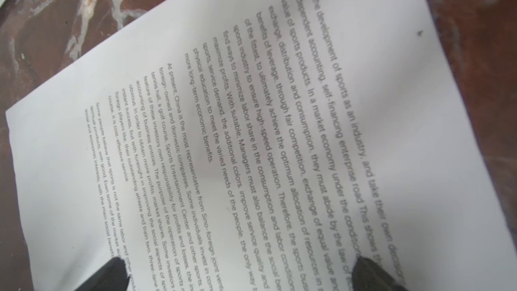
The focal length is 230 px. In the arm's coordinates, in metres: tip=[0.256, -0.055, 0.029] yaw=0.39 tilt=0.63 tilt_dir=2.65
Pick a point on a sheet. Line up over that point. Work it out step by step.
Sheet: at (251, 144)
Going straight down, the gripper lands at: (254, 244)
Gap right in the picture ≈ -0.002 m
Gap up in the picture ≈ 0.046 m
Picture right, in the arm's axes = (cos(yaw), sin(yaw)) = (cos(0.39), sin(0.39)) = (0.925, 0.380)
Picture up, in the arm's axes = (-sin(yaw), cos(yaw)) = (-0.380, 0.925)
Move = gap right * picture right + gap up * picture up = -0.002 * (0.925, 0.380) + 0.046 * (-0.380, 0.925) = (-0.019, 0.042) m
Target = tip + move = (0.256, -0.055) + (-0.019, 0.042) = (0.237, -0.013) m
Length of the move = sqrt((-0.019)^2 + 0.042^2) = 0.046 m
Already lined up (within 0.02 m)? 0.046 >= 0.02, so no
